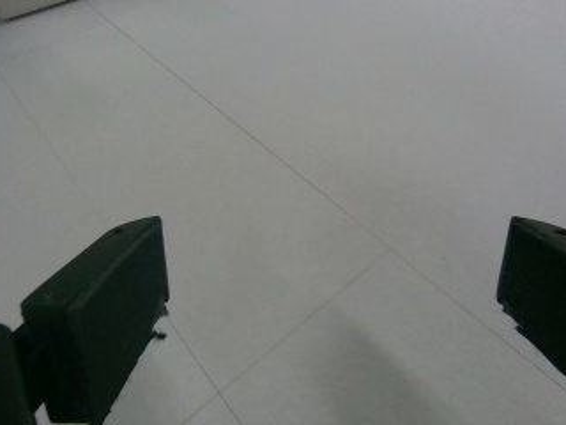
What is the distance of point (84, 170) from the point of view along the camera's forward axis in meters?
0.22

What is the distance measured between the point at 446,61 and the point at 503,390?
0.727 ft

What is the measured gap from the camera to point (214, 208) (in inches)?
7.69

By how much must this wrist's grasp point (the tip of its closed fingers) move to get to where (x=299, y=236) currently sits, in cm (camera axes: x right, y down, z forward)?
(-0.5, 0.5, 7.0)

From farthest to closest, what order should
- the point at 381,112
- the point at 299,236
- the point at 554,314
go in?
the point at 381,112
the point at 299,236
the point at 554,314

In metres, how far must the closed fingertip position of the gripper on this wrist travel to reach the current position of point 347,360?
0.06

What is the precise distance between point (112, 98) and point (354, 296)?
0.20 metres

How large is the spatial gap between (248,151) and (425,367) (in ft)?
0.46

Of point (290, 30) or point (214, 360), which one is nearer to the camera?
point (214, 360)

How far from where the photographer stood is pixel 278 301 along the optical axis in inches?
6.38

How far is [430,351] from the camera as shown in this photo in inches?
5.72

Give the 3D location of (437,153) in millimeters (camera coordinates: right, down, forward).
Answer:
(87, -33, 212)

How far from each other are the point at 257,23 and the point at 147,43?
8.9 centimetres

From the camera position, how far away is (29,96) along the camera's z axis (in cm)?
26.4

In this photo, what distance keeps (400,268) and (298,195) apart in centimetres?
6.3

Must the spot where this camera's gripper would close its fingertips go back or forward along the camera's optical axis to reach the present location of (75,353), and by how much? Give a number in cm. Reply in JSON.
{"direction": "back", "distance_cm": 4.9}

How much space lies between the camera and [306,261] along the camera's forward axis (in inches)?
6.83

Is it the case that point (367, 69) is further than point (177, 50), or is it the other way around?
point (177, 50)

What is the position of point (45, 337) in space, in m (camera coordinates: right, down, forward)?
(-0.039, 0.020, 0.063)

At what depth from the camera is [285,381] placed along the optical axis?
0.14 metres

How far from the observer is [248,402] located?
0.14 meters

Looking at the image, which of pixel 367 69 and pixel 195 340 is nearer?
pixel 195 340

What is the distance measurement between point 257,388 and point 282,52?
0.767ft

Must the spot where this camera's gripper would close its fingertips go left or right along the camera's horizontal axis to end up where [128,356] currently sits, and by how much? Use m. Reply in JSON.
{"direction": "left", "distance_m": 0.044}

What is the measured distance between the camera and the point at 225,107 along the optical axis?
24.6 centimetres

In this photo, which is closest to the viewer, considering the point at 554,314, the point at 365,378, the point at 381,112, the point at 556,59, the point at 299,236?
the point at 554,314

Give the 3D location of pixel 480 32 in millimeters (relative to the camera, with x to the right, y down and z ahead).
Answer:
(154, -140, 293)
